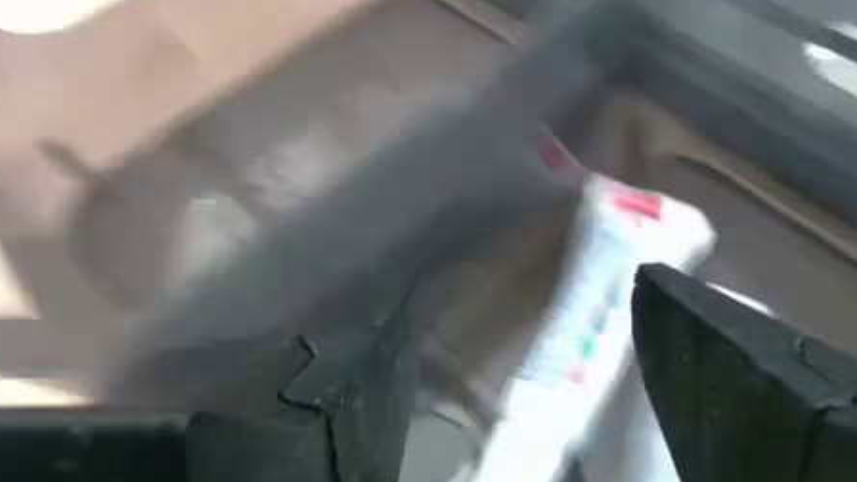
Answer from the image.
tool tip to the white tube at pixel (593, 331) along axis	42 millimetres
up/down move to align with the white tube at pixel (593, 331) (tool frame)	Down 39 millimetres
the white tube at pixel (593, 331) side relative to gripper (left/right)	Right
